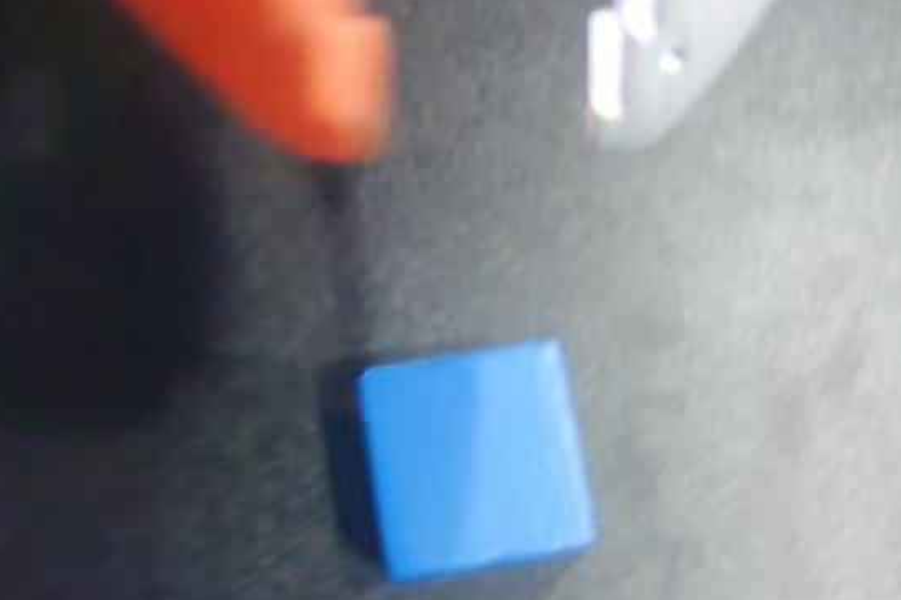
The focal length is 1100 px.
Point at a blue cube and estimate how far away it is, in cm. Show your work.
Pixel: (470, 430)
Endpoints: (458, 355), (493, 564)
Apparent span = sqrt((493 - 458)^2 + (564 - 355)^2) = 212 px
Real span: about 3.1 cm
Depth = focal length * real span / apparent span = 1100 * 3.1 / 212 = 16.1 cm
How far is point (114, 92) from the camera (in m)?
0.213
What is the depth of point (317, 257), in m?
0.202
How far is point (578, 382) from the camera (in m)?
0.195
